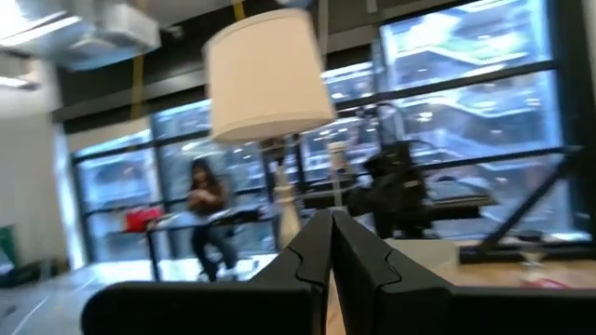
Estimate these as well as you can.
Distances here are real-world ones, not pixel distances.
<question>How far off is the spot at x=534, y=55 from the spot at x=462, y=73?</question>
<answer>0.62 m</answer>
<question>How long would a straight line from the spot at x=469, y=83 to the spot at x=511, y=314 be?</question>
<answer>3.43 m</answer>
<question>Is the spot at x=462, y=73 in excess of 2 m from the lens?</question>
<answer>yep</answer>
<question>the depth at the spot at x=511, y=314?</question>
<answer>0.04 m</answer>
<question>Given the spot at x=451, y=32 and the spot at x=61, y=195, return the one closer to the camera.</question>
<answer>the spot at x=451, y=32</answer>
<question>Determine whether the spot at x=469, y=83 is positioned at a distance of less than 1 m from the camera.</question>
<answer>nope</answer>
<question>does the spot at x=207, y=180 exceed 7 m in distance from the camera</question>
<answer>nope</answer>
